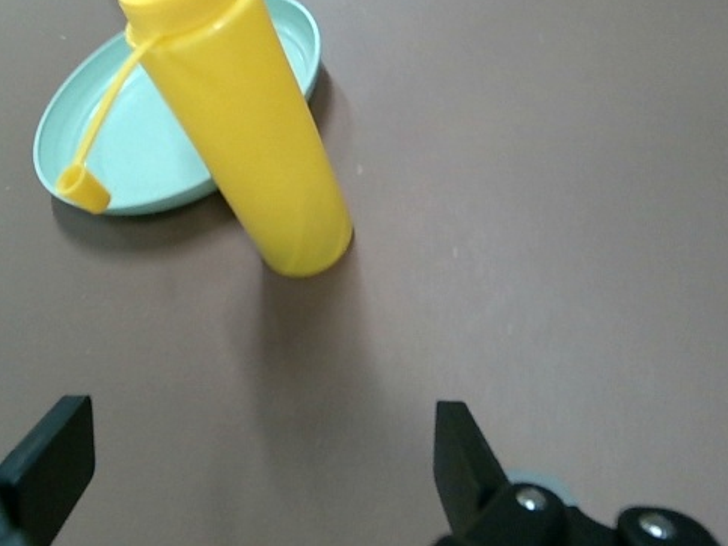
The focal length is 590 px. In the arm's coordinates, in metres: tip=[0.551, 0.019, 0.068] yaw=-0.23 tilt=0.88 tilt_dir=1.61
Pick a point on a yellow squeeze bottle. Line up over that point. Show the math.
Yellow squeeze bottle: at (216, 62)
Going straight down, the gripper lands at: (336, 480)
Offset right in the picture ≈ 0.000 m
Offset up in the picture ≈ 0.091 m
Picture right, in the arm's axes = (cos(yaw), sin(yaw)) = (cos(-0.23), sin(-0.23)) = (0.974, -0.228)
Picture up, in the arm's axes = (-sin(yaw), cos(yaw)) = (0.228, 0.974)
Move = offset right × picture right + offset up × picture up = 0.000 × (0.974, -0.228) + 0.091 × (0.228, 0.974) = (0.021, 0.089) m
Target = tip + move = (0.551, 0.019) + (0.021, 0.089) = (0.572, 0.108) m
Distance to move = √(0.021² + 0.089²) = 0.091 m
Lined up already (within 0.02 m)? 0.091 ≥ 0.02, so no
